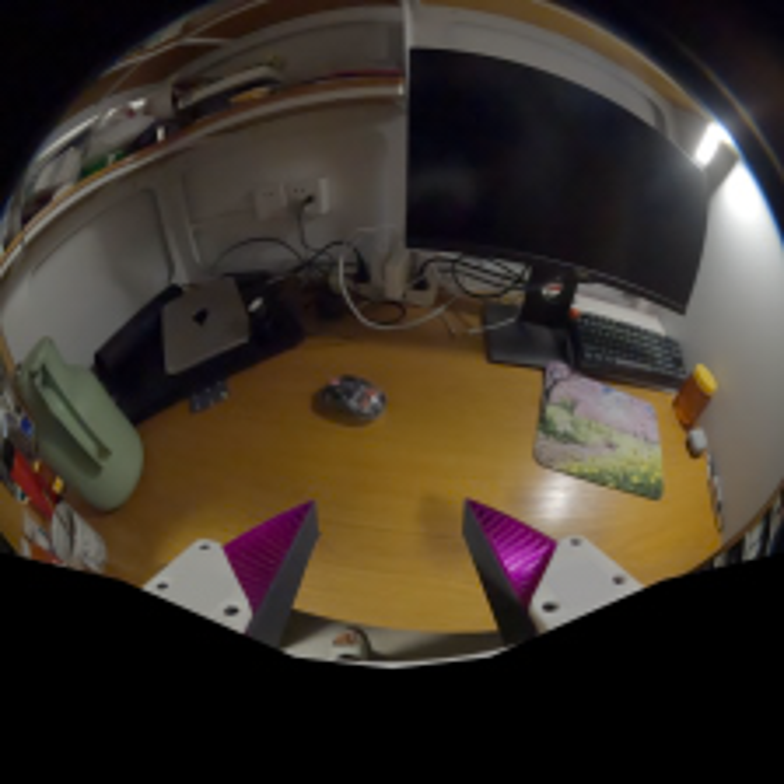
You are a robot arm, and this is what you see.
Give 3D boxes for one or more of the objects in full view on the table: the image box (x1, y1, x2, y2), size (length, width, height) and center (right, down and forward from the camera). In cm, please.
- computer mouse: [315, 374, 385, 424]; [10.6, 5.8, 3.3]; [-6.0, 0.7, 43.4] cm

